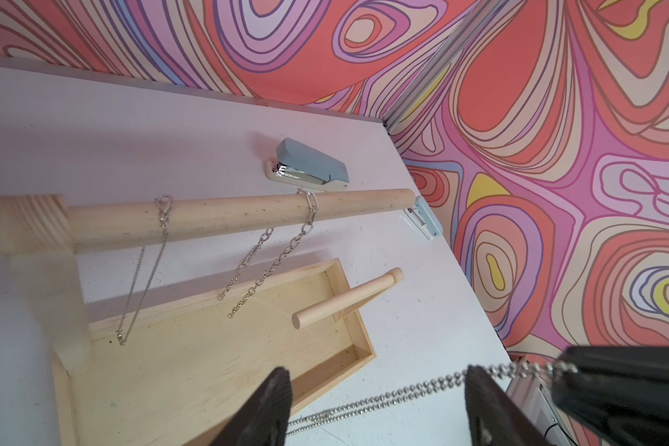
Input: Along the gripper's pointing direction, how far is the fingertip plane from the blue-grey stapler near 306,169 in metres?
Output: ~0.408 meters
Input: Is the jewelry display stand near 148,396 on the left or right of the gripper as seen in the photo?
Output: left
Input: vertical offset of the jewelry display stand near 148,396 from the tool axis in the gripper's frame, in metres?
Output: down by 0.169 meters
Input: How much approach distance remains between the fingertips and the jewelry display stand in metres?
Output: ~0.106 meters
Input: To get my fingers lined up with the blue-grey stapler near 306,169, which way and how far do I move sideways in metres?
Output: left by 0.119 meters
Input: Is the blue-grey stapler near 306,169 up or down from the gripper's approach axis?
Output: down
